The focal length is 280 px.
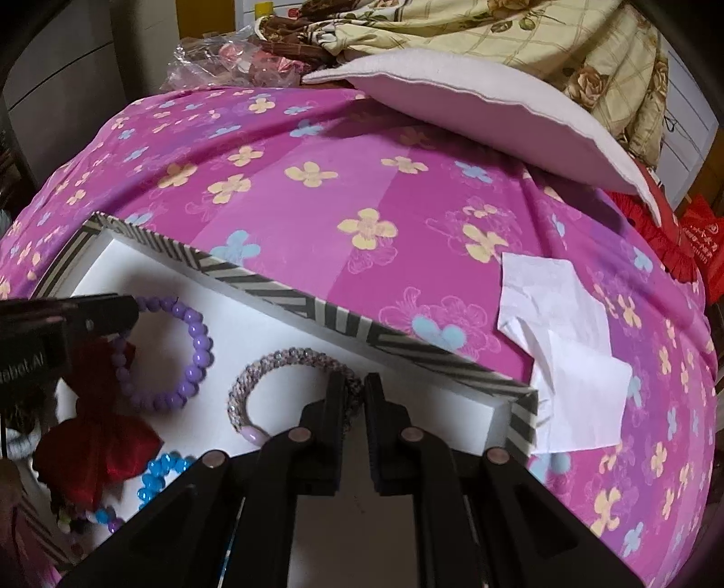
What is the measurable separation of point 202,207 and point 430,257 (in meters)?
0.188

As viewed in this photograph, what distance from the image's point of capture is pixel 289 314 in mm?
136

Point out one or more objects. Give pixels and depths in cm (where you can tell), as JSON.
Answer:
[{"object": "pale pillow", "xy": [475, 113], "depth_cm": 19.6}, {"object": "white paper", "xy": [570, 357], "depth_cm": 12.6}, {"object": "red bow", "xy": [97, 445]}, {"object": "silver-grey woven bracelet", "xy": [281, 362]}, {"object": "purple bead bracelet", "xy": [199, 347]}, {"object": "folded blanket", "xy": [497, 32]}]

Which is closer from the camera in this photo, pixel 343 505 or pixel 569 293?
pixel 343 505

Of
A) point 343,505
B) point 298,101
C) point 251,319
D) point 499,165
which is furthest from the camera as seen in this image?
point 298,101

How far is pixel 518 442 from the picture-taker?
95 mm

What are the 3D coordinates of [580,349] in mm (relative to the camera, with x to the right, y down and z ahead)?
(147, 26, 129)

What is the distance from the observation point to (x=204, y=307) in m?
0.150

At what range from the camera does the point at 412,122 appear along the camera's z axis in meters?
0.291

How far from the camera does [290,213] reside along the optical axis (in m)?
0.197

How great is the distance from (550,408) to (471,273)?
104 mm

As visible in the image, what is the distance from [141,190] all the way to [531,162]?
439 mm

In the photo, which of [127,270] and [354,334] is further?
[127,270]

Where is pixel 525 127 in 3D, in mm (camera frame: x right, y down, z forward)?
(172, -177, 185)

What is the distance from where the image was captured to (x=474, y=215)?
21.2cm

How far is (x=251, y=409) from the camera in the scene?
12.4 cm

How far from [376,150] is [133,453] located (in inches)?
12.46

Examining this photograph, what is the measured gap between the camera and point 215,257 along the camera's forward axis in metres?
0.123
